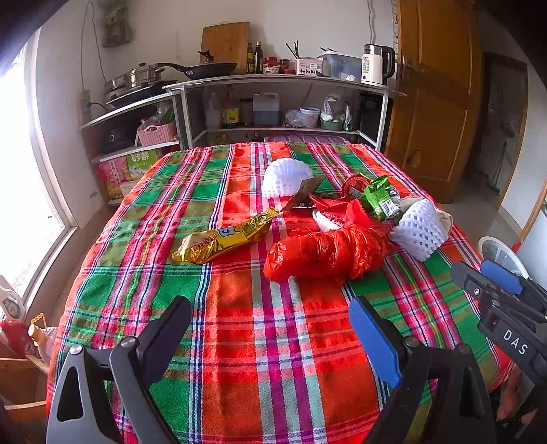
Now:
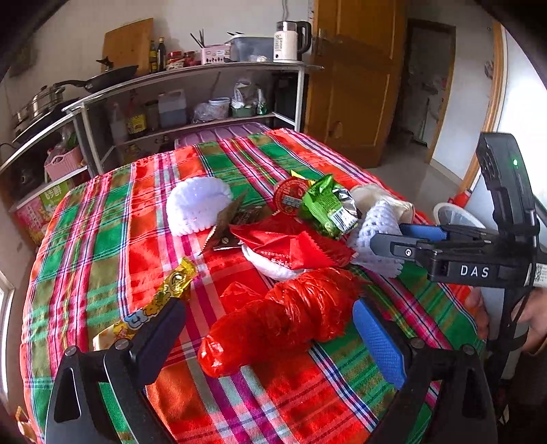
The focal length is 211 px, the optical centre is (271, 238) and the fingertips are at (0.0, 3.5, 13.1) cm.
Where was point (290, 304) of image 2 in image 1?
[338, 236]
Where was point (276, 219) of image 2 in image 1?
[341, 200]
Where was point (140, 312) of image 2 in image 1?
[230, 227]
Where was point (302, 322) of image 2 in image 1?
[343, 250]
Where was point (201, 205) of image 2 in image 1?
[291, 177]
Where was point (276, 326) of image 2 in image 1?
[324, 246]
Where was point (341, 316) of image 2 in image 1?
[369, 252]
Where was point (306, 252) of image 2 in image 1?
[356, 215]
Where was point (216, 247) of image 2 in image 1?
[295, 206]
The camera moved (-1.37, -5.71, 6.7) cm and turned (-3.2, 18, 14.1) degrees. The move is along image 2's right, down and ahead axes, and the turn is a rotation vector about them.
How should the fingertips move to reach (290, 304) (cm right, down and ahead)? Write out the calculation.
Same point in image 1: (338, 236)
Lens distortion: small
Corrected for the turn = (338, 236) rotated by (3.2, -18, -14.1) degrees = (267, 217)
Shift in y = 217 - 304 = -87 px
Pixels from centre = 217 - 238 = -21 px
Depth = (focal length · move down - pixels from centre · move ahead) / shift = (211 · (-5.71) - (-21) · 6.7) / (-87) = (-1204.81 - (-140.7)) / (-87) = -1064.11 / (-87) = 12.2 cm
Right of the camera ≈ 1.2 cm
Down from the camera ≈ 4.0 cm
From the fingertips = (right, down, depth) - fingertips = (1.2, 4.0, 12.2) - (0.0, 3.5, 13.1) = (1.2, 0.5, -0.9) cm
Would closing now pinch that exact spot? yes
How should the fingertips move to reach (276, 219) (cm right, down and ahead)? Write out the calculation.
Same point in image 1: (341, 200)
Lens distortion: too large to triangulate
Depth by eye ≈ 20.9 cm
Right of the camera = (x - centre x) · depth / focal length = (276 - 271) · 20.9 / 211 = 0.5 cm
Down from the camera = (y - centre y) · depth / focal length = (219 - 238) · 20.9 / 211 = -1.9 cm
From the fingertips = (right, down, depth) - fingertips = (0.5, -1.9, 20.9) - (0.0, 3.5, 13.1) = (0.5, -5.4, 7.8) cm
Would closing now pinch that exact spot? no
